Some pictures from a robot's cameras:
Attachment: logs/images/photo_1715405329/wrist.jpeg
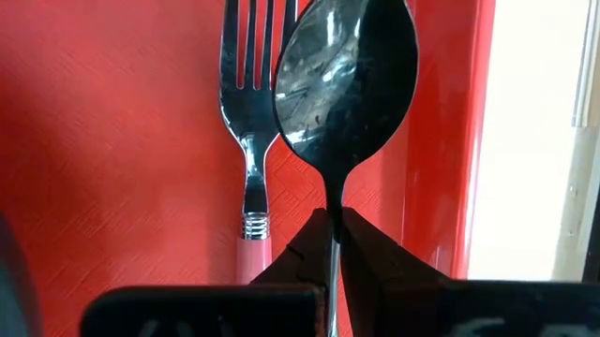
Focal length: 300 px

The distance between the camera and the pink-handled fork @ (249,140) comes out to 4 inches.
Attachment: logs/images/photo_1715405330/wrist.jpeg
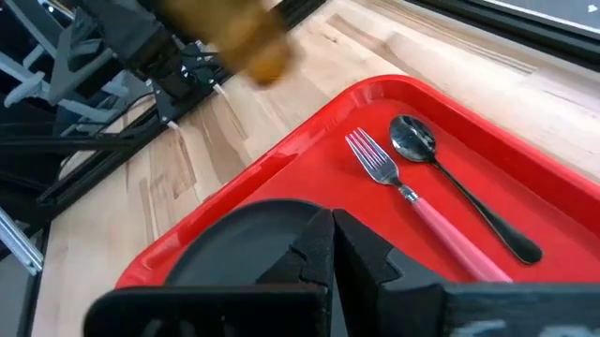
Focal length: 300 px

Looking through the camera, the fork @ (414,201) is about 11 inches away.
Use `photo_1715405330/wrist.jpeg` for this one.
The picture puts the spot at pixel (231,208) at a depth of 15 inches.
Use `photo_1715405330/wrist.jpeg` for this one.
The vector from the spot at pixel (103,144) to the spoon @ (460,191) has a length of 22 inches.
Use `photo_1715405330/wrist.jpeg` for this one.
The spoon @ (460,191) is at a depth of 11 inches.
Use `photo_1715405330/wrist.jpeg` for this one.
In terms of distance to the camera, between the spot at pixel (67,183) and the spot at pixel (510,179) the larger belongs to the spot at pixel (67,183).
